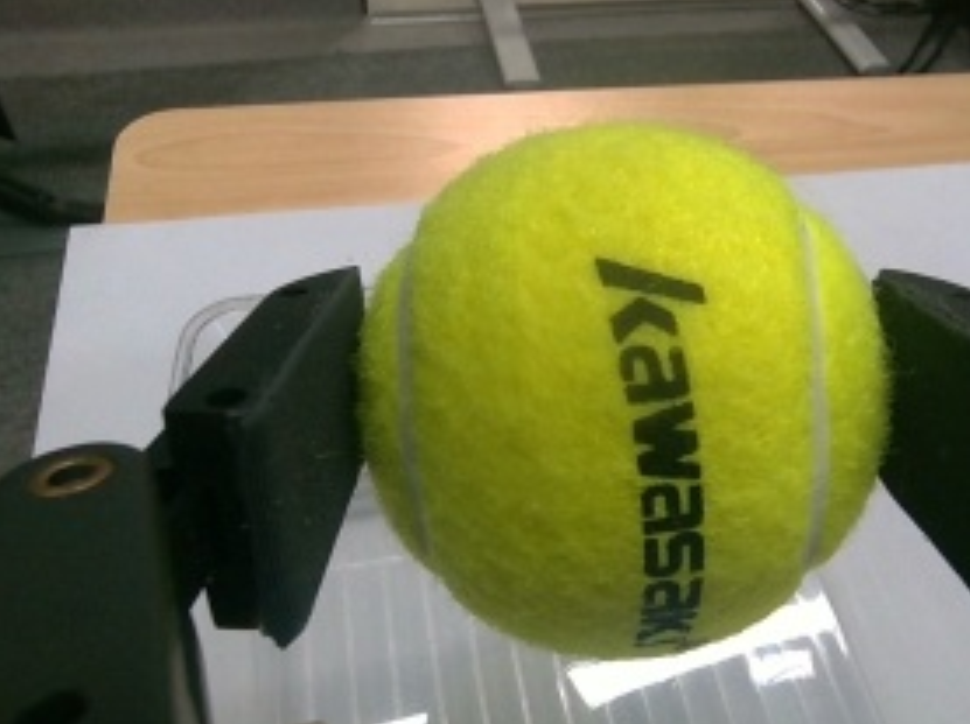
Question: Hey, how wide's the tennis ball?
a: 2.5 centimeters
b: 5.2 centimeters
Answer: b

